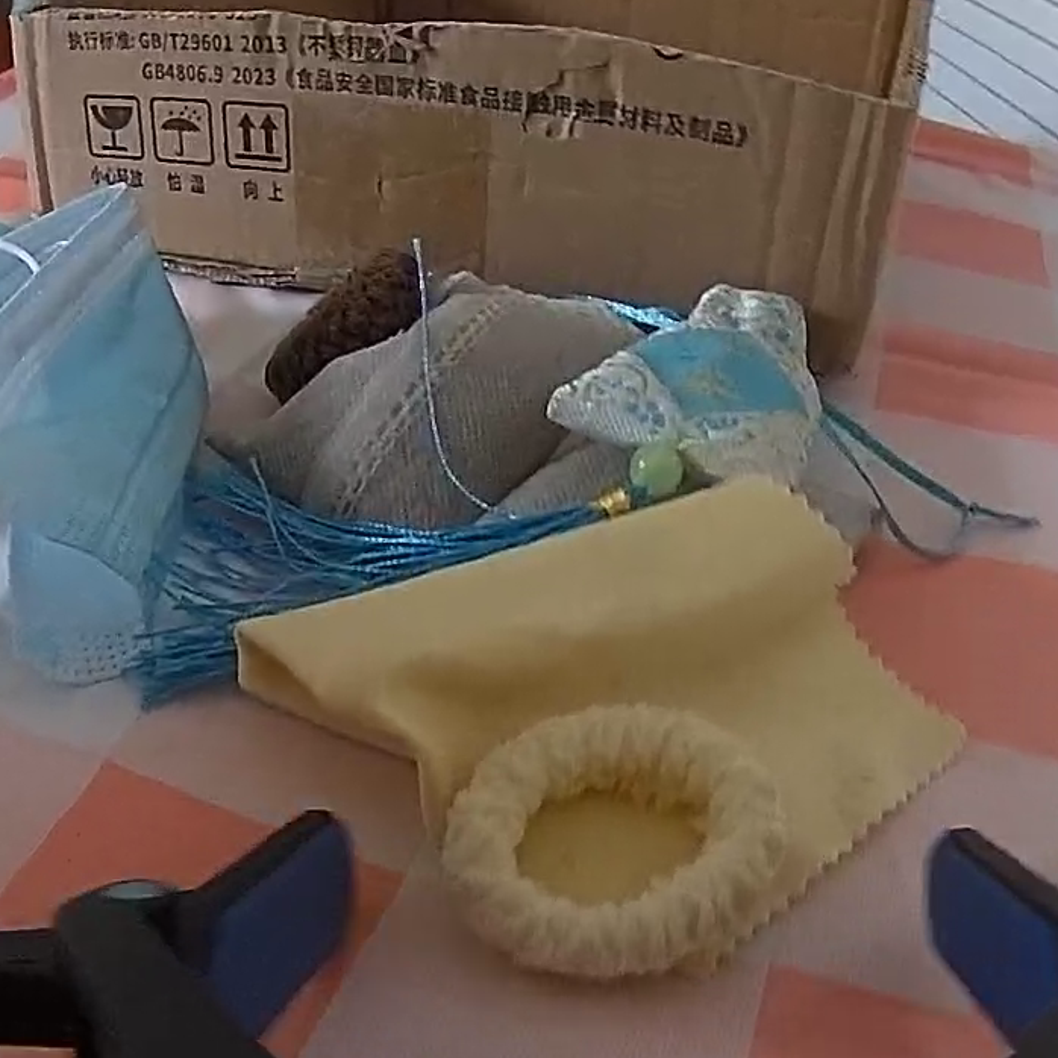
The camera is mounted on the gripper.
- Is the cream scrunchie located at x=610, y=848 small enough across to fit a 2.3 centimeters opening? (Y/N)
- N
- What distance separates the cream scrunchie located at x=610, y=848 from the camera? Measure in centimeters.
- 15.9 centimeters
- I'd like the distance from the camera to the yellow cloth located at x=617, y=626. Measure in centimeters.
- 17.5 centimeters
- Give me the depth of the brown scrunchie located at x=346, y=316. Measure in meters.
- 0.233 meters
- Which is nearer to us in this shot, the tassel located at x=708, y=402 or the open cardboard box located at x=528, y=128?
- The tassel
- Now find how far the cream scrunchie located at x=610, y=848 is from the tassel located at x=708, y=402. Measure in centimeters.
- 9.3 centimeters
